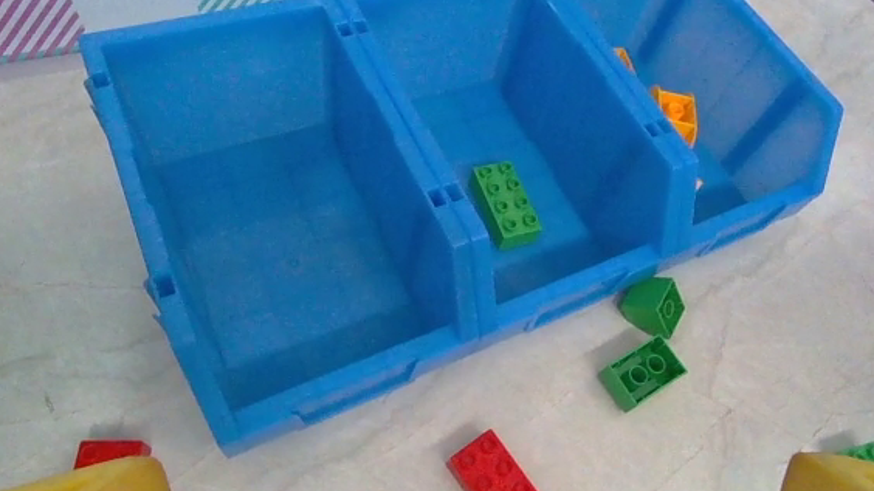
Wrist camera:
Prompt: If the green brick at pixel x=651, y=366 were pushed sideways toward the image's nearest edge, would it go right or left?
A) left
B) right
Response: B)

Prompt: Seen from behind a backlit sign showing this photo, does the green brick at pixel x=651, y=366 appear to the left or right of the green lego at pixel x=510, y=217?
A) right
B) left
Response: B)

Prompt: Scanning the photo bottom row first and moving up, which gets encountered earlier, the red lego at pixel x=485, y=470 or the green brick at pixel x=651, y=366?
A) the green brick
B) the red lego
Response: B)

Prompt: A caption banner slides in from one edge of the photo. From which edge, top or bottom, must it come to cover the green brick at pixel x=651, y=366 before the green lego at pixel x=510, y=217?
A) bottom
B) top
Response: A)

